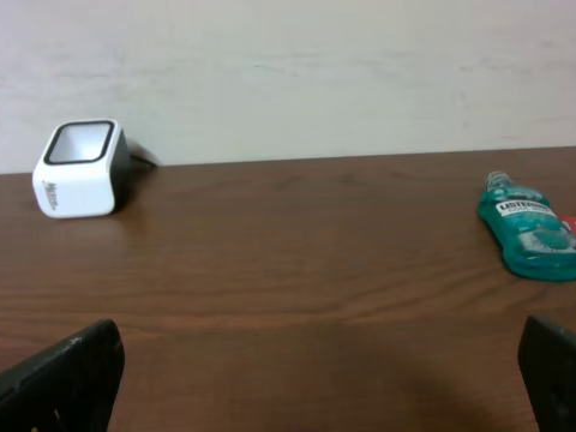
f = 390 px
The z-distance from the camera to the spot at x=552, y=395 is 80 mm.
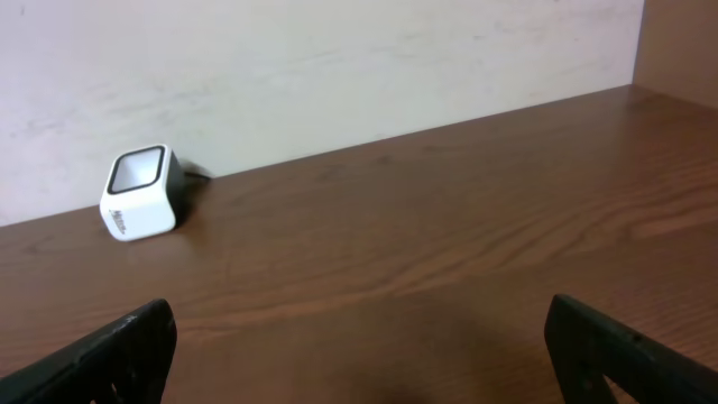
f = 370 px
The z-distance from the camera to the spot at x=518, y=314 is 267 mm.
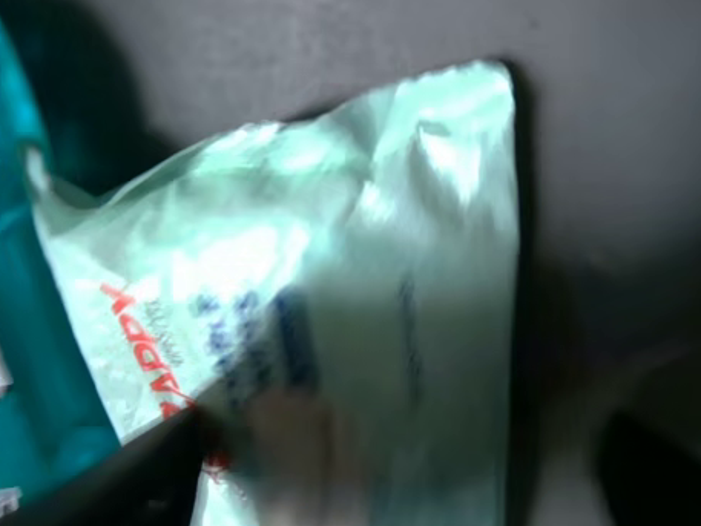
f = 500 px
The z-distance from the camera to the spot at x=48, y=195 is 84 mm.
